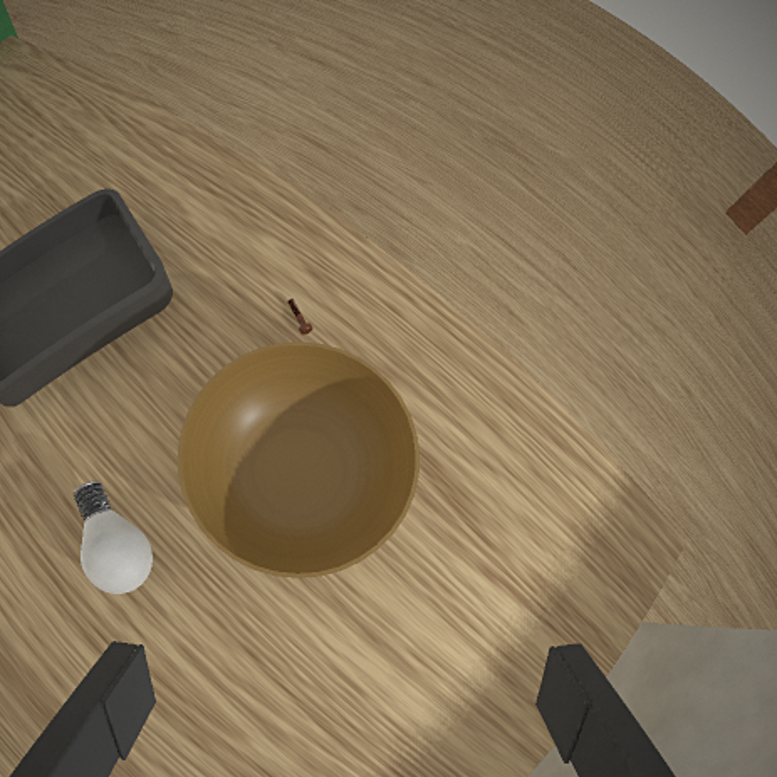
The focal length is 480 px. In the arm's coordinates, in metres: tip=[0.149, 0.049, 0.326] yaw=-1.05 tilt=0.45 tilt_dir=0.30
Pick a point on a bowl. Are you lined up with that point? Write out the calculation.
Bowl: pixel (297, 460)
Where the gripper would land: (312, 605)
Offset right in the picture ≈ -0.012 m
Offset up in the picture ≈ 0.113 m
Picture right, in the arm's axes = (cos(yaw), sin(yaw)) = (cos(-1.05), sin(-1.05)) = (0.498, -0.867)
Picture up, in the arm's axes = (-sin(yaw), cos(yaw)) = (0.867, 0.498)
Move = offset right × picture right + offset up × picture up = -0.012 × (0.498, -0.867) + 0.113 × (0.867, 0.498) = (0.092, 0.067) m
Goal = tip + move = (0.149, 0.049) + (0.092, 0.067) = (0.241, 0.116) m
Length of the move = √(0.092² + 0.067²) = 0.114 m
Lined up (within 0.02 m)? 0.114 ≥ 0.02, so no
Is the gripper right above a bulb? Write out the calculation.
Bulb: pixel (111, 544)
Where the gripper would land: (312, 605)
Offset right in the picture ≈ -0.141 m
Offset up in the picture ≈ 0.040 m
Picture right, in the arm's axes = (cos(yaw), sin(yaw)) = (cos(-1.05), sin(-1.05)) = (0.498, -0.867)
Picture up, in the arm's axes = (-sin(yaw), cos(yaw)) = (0.867, 0.498)
Move = offset right × picture right + offset up × picture up = -0.141 × (0.498, -0.867) + 0.040 × (0.867, 0.498) = (-0.036, 0.142) m
Goal = tip + move = (0.149, 0.049) + (-0.036, 0.142) = (0.113, 0.191) m
Length of the move = √((-0.036)² + 0.142²) = 0.146 m
Lined up (within 0.02 m)? 0.146 ≥ 0.02, so no
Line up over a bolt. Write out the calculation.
Bolt: pixel (301, 319)
Where the gripper would land: (312, 605)
Offset right in the picture ≈ -0.013 m
Offset up in the picture ≈ 0.235 m
Picture right, in the arm's axes = (cos(yaw), sin(yaw)) = (cos(-1.05), sin(-1.05)) = (0.498, -0.867)
Picture up, in the arm's axes = (-sin(yaw), cos(yaw)) = (0.867, 0.498)
Move = offset right × picture right + offset up × picture up = -0.013 × (0.498, -0.867) + 0.235 × (0.867, 0.498) = (0.197, 0.128) m
Goal = tip + move = (0.149, 0.049) + (0.197, 0.128) = (0.346, 0.177) m
Length of the move = √(0.197² + 0.128²) = 0.235 m
Lined up to begin with (within 0.02 m)? 0.235 ≥ 0.02, so no
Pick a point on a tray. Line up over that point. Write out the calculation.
Tray: pixel (59, 297)
Where the gripper would land: (312, 605)
Offset right in the picture ≈ -0.249 m
Offset up in the picture ≈ 0.270 m
Picture right, in the arm's axes = (cos(yaw), sin(yaw)) = (cos(-1.05), sin(-1.05)) = (0.498, -0.867)
Picture up, in the arm's axes = (-sin(yaw), cos(yaw)) = (0.867, 0.498)
Move = offset right × picture right + offset up × picture up = -0.249 × (0.498, -0.867) + 0.270 × (0.867, 0.498) = (0.110, 0.350) m
Goal = tip + move = (0.149, 0.049) + (0.110, 0.350) = (0.259, 0.399) m
Length of the move = √(0.110² + 0.350²) = 0.367 m
Lined up to begin with (within 0.02 m)? 0.367 ≥ 0.02, so no
